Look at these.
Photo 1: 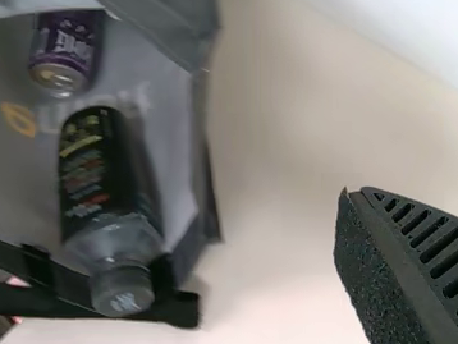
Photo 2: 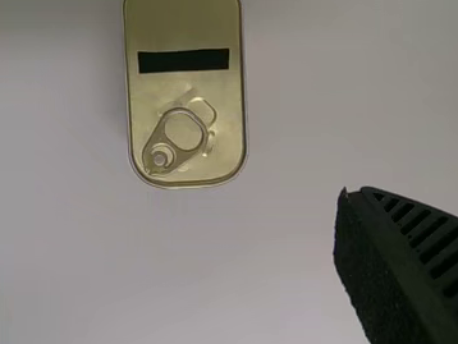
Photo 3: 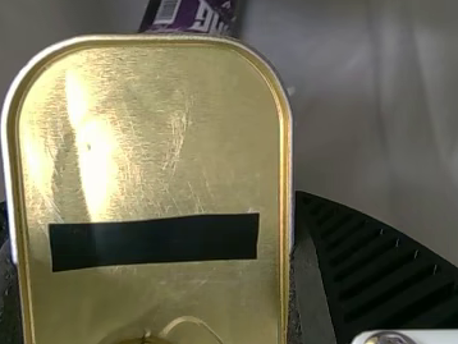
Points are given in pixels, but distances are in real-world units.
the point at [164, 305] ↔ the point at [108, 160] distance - 0.031 metres
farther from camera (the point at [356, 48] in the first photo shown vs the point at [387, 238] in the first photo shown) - The point at [356, 48] in the first photo shown
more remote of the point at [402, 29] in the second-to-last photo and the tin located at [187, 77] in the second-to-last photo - The point at [402, 29] in the second-to-last photo
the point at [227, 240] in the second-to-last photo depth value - 0.293 metres
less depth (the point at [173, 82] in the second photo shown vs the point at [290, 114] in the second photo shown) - The point at [173, 82] in the second photo shown
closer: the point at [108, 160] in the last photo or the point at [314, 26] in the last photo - The point at [108, 160] in the last photo
